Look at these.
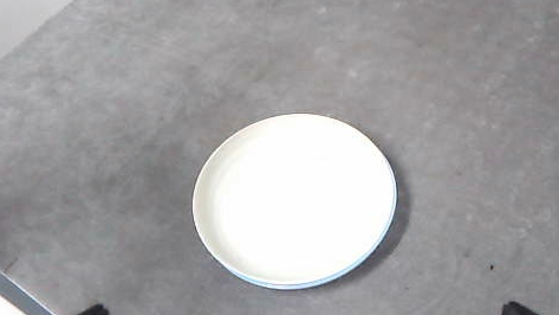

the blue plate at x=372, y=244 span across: 20.0 centimetres.
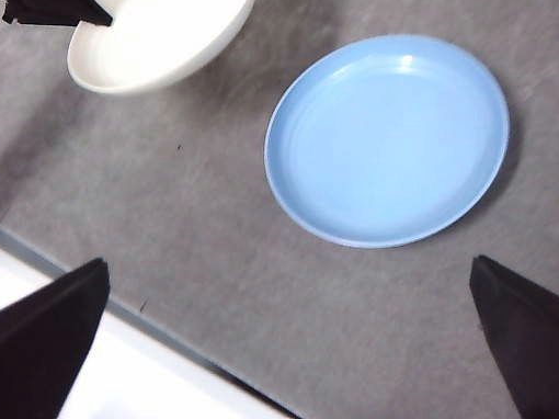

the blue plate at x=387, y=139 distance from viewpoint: 42.3 centimetres.
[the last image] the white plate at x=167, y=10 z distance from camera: 47.9 centimetres.
